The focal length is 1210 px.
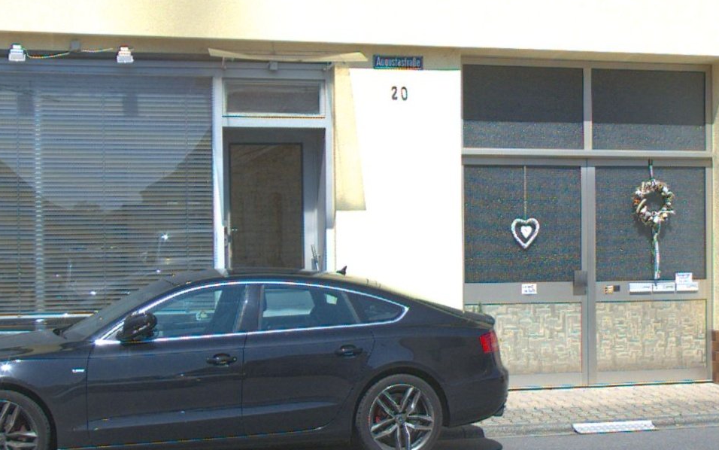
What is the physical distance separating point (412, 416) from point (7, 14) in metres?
5.15

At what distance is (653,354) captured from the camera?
12741 millimetres

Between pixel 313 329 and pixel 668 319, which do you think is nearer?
pixel 313 329

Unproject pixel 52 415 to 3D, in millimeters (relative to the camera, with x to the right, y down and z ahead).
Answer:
(-2136, 1262, 8519)

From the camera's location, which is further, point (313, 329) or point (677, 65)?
point (677, 65)

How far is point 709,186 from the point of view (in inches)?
508

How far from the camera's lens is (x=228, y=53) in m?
11.5

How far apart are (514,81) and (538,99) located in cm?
33

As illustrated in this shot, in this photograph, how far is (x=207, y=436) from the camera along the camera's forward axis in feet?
28.0

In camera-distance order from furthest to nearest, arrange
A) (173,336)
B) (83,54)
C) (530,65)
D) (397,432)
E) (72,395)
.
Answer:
(530,65)
(83,54)
(173,336)
(397,432)
(72,395)

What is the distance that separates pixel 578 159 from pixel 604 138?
35cm

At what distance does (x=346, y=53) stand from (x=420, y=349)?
380 cm

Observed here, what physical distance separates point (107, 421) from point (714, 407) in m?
5.97

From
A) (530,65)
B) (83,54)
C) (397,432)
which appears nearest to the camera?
(397,432)

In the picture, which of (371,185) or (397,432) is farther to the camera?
(371,185)

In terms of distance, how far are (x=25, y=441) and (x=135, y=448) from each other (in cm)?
74

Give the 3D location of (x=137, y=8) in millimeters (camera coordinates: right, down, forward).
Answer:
(-2015, -1875, 11227)

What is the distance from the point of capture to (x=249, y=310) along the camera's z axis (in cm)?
883

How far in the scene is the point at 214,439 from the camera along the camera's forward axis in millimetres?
8486

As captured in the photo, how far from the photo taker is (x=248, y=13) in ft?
37.6

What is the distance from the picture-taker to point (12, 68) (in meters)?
11.2

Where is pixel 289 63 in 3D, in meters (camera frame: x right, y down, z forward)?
(-0.67, -1.46, 11.65)

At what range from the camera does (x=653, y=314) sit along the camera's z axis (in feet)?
41.9
